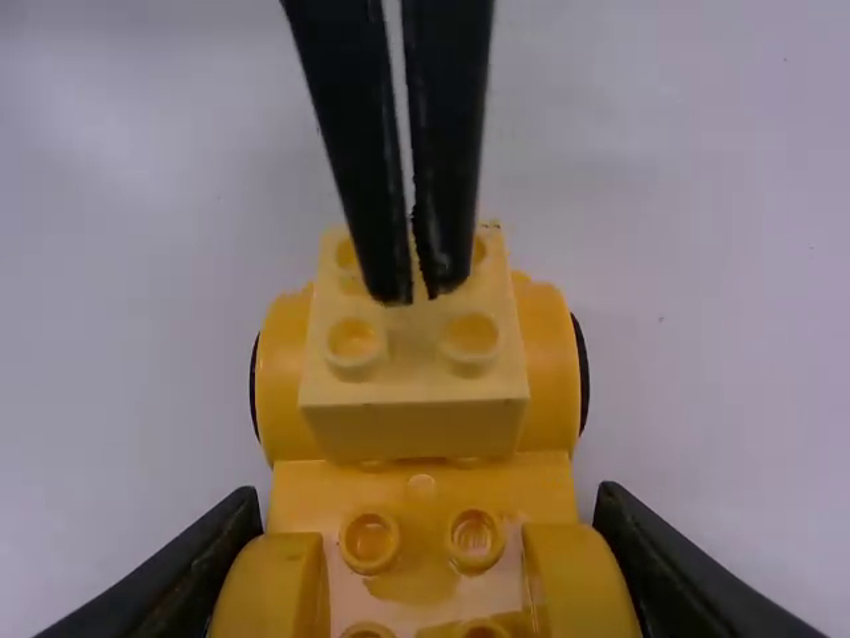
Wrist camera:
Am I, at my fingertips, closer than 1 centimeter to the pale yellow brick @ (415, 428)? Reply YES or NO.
NO
